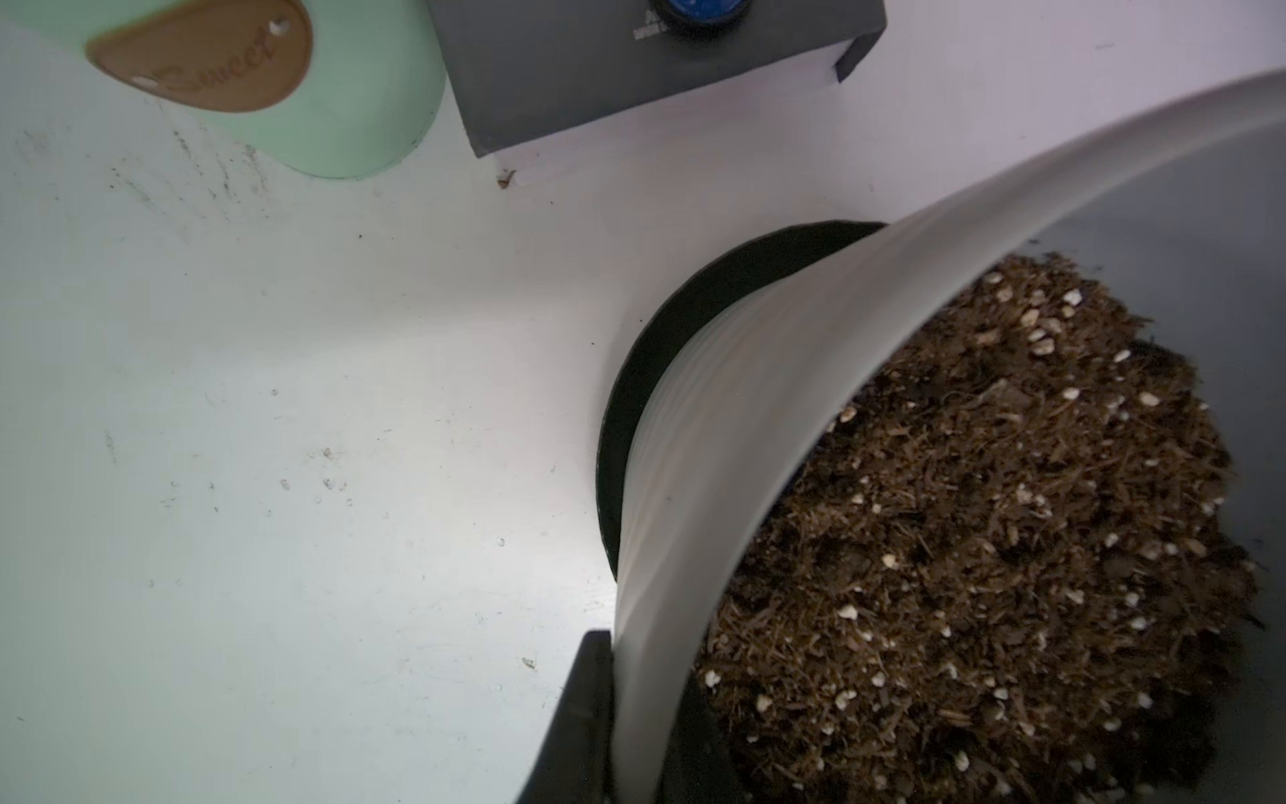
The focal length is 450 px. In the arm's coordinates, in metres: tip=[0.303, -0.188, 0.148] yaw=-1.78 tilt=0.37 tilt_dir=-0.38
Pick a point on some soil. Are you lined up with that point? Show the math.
Soil: at (974, 521)
Going straight down, the gripper lands at: (618, 475)
Error right in the picture ≈ 0.111 m
Error up in the picture ≈ 0.007 m (measured parallel to the ground, though from here the point appears below the landing spot)
Picture right, in the arm's axes = (cos(yaw), sin(yaw)) = (cos(-1.78), sin(-1.78)) = (-0.208, -0.978)
Picture up, in the arm's axes = (-sin(yaw), cos(yaw)) = (0.978, -0.208)
Move = error right · picture right + error up · picture up = 0.111 · (-0.208, -0.978) + 0.007 · (0.978, -0.208) = (-0.016, -0.110) m
New position = tip + move = (0.303, -0.188) + (-0.016, -0.110) = (0.287, -0.298) m
Length of the move = √((-0.016)² + (-0.110)²) = 0.111 m
Lined up (within 0.02 m)? 0.111 ≥ 0.02, so no
